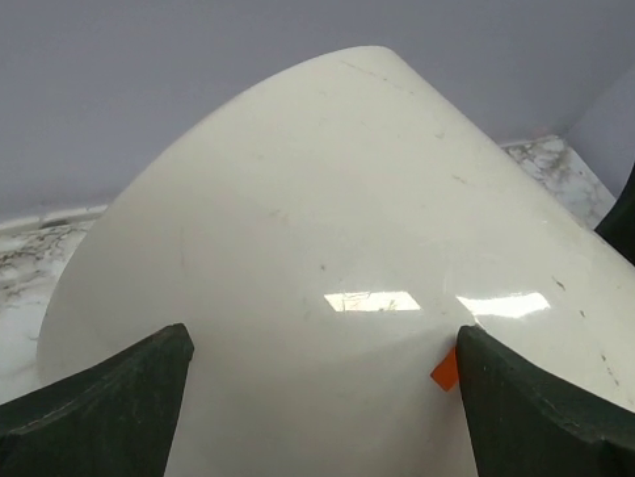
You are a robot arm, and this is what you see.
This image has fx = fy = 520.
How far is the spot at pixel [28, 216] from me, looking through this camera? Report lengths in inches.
Close to 14.8 in.

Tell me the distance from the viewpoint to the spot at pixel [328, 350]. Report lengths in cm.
The camera is 14.0 cm from the spot at pixel [328, 350].

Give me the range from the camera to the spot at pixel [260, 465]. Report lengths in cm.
Roughly 14.2 cm from the viewpoint.

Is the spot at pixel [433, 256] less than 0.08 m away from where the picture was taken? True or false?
False.

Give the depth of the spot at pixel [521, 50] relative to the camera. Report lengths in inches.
That's 22.6 in.

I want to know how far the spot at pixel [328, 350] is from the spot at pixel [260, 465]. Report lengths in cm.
Straight line: 3.9 cm.

